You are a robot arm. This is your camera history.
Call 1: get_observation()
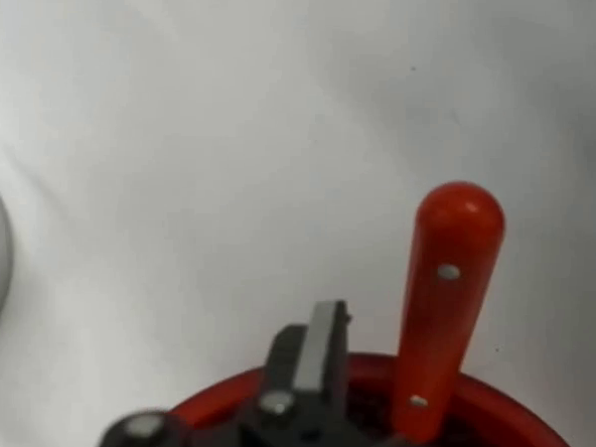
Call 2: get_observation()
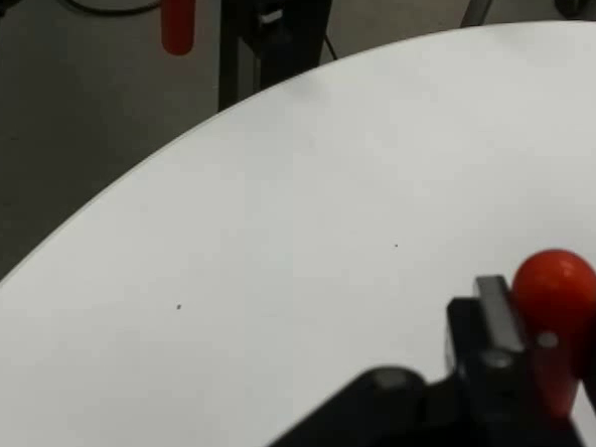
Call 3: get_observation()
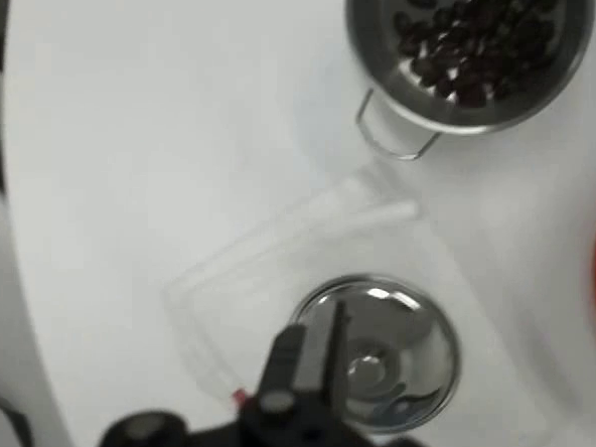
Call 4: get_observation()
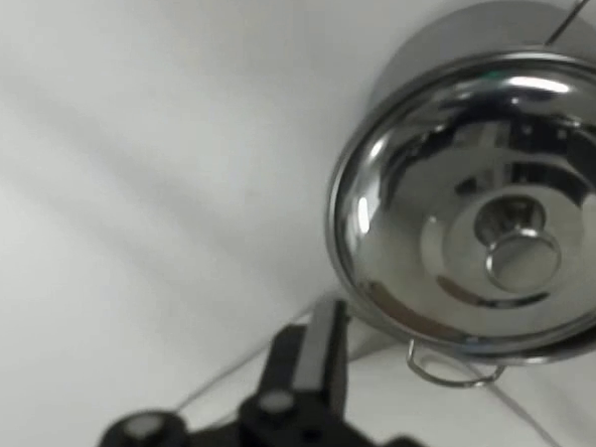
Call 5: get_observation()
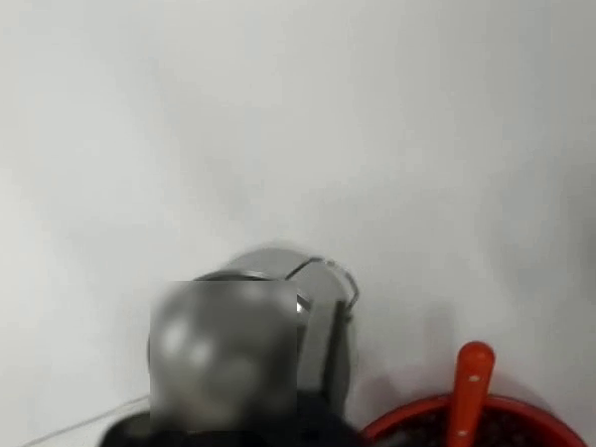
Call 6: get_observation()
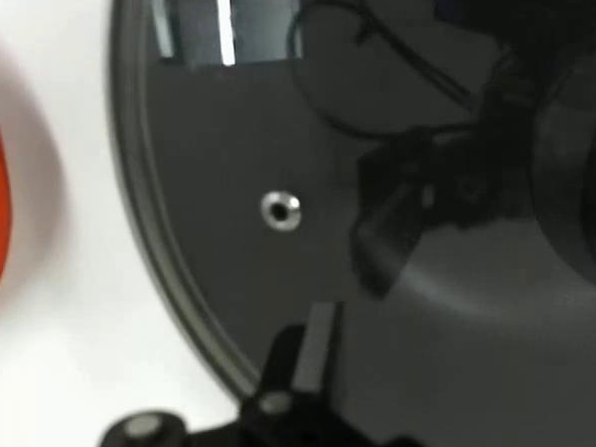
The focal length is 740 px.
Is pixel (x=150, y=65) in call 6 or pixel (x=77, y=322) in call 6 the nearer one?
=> pixel (x=150, y=65) in call 6
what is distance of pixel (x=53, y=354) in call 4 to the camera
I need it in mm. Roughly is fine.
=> 314
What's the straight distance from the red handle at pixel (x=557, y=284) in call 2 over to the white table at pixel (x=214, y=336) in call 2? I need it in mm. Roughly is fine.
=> 227
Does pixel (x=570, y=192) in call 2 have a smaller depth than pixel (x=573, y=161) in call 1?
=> No.
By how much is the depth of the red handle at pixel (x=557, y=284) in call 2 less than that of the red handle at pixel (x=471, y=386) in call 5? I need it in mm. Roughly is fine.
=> 188
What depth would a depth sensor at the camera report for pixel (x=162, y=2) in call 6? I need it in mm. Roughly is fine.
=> 181
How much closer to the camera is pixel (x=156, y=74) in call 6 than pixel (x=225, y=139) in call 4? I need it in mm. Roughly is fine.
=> 65
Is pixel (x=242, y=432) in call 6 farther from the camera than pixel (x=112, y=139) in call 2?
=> No.
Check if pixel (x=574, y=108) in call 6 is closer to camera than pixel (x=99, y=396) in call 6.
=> Yes.
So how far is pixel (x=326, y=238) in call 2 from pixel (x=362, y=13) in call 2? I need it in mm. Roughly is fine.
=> 1116
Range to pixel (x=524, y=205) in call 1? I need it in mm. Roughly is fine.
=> 238
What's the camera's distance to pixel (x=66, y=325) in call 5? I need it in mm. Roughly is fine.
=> 450
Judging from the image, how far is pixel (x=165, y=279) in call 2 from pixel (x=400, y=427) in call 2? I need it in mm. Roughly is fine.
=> 264
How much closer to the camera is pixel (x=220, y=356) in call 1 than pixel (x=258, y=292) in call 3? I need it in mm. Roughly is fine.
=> 150
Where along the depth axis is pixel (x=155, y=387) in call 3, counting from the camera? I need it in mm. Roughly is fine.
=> 446
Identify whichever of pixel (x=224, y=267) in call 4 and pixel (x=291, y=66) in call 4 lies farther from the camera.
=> pixel (x=224, y=267) in call 4
